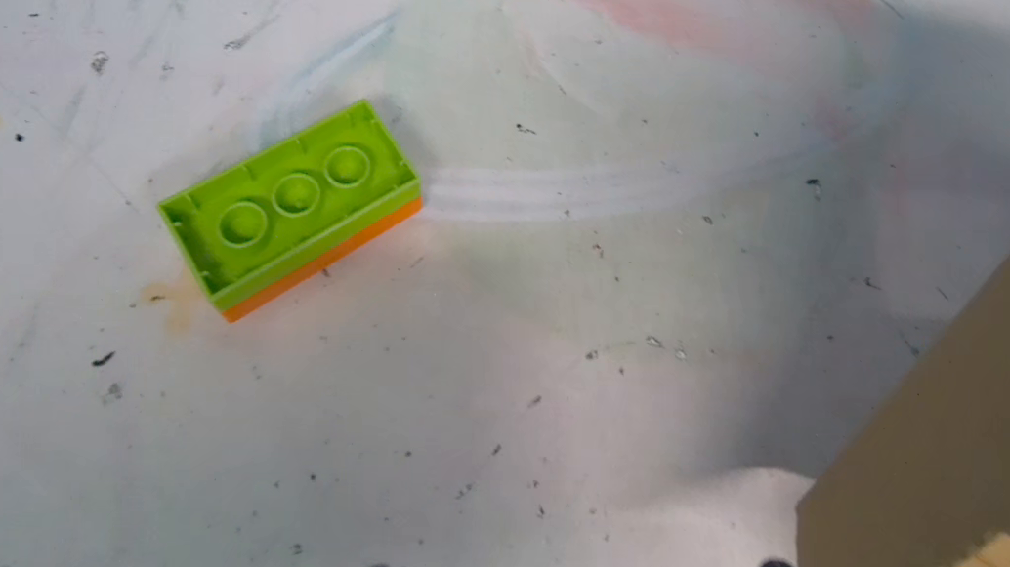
### For the orange underside to end up horizontally centred in the image, which way sideways does it need to move?
right

### is the small green toy brick at column 326, row 190 down or up from the orange underside in the photo? one word answer
up

### Quick one: the small green toy brick at column 326, row 190 narrower than 8 centimeters? (yes/no)
yes

